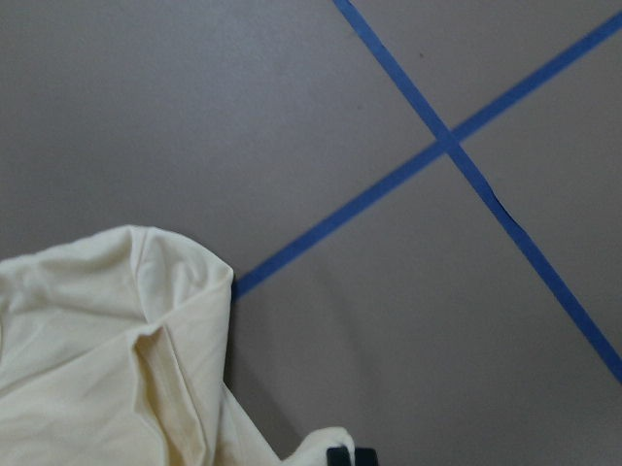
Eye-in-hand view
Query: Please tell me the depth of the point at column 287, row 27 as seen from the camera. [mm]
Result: 298 mm.
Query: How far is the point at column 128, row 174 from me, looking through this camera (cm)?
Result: 28.1 cm.
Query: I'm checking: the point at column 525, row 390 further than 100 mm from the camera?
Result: Yep.
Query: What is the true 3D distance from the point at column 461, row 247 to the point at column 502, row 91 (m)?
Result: 0.106 m.
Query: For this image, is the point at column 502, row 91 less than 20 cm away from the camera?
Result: Nope.
